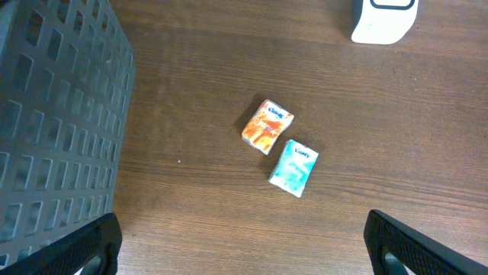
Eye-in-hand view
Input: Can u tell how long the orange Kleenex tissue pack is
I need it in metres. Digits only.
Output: 0.080
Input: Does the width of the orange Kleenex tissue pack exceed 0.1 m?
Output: Nope
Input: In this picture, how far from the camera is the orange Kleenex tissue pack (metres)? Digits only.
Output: 0.399
